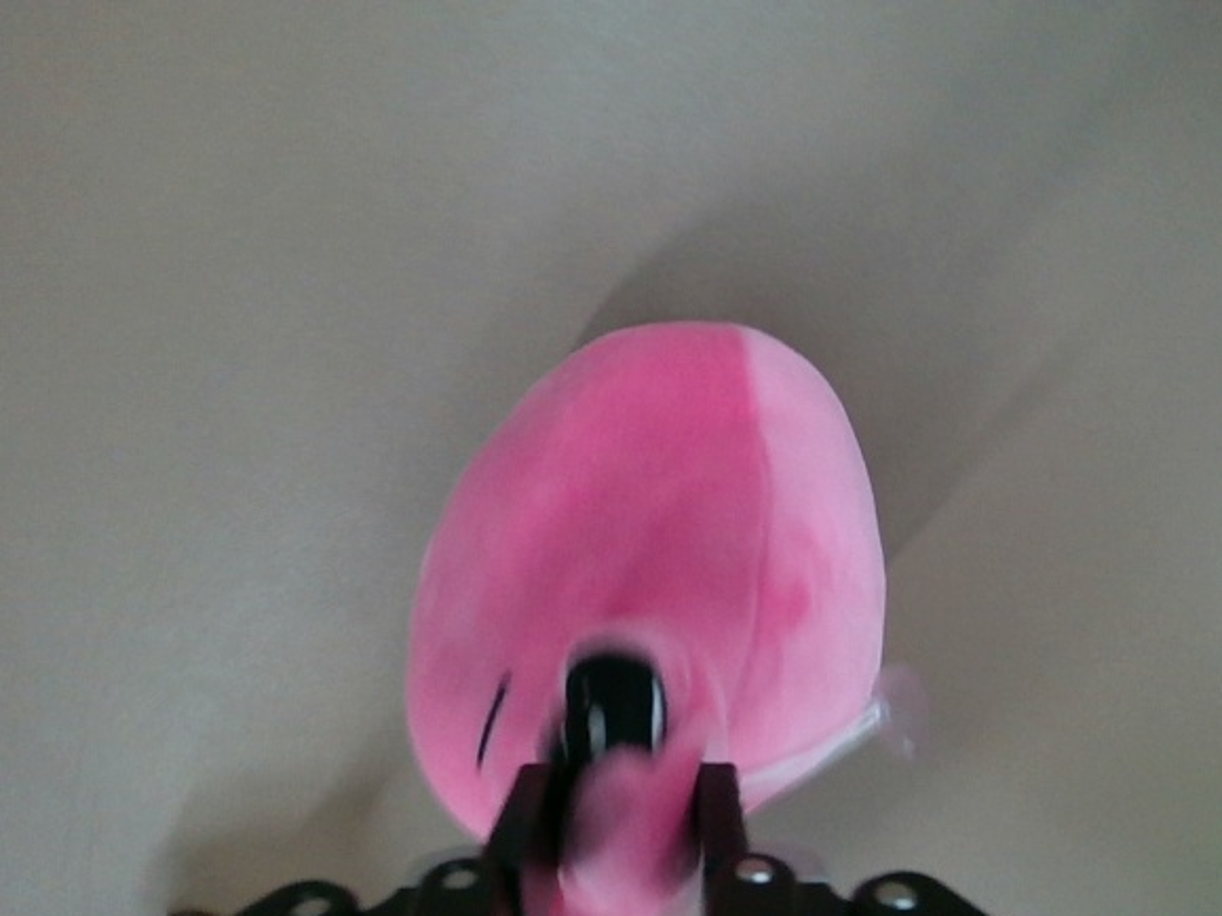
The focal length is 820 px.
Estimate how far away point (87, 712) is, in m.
0.36
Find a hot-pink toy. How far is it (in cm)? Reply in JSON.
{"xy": [655, 585], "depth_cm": 20.5}
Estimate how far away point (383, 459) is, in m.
0.32
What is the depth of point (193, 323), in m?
0.30
